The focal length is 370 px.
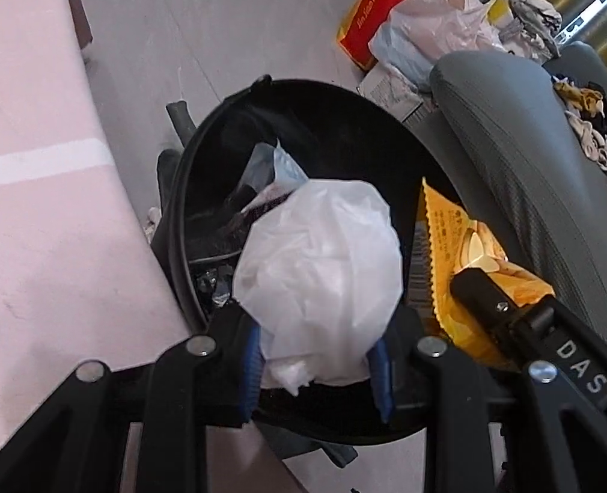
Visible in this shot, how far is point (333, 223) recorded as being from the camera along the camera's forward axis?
93 mm

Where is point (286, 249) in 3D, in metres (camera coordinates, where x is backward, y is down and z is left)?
(-0.092, 0.001, 0.004)

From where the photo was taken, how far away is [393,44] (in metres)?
0.841

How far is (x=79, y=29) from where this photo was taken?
478 millimetres

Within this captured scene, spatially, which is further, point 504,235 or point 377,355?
point 504,235

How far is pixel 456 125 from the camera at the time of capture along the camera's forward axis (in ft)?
1.914

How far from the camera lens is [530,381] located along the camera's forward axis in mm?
65

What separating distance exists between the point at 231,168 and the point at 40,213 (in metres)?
0.153

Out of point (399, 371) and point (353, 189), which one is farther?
point (353, 189)

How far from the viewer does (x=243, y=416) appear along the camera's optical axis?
7.2 cm

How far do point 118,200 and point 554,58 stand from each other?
1.369 m

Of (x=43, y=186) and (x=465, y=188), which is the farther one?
(x=465, y=188)

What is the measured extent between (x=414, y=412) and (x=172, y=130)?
0.702m

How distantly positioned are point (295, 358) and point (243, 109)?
0.509 feet

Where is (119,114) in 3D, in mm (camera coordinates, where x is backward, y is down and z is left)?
(-612, -239, 356)

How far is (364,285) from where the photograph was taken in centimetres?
8.8

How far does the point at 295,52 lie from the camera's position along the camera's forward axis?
3.108 ft

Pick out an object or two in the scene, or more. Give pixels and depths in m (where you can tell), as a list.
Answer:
- yellow chip bag [455, 231]: 0.170 m
- open black trash bin [209, 153]
- crumpled white plastic bag [323, 273]: 0.088 m
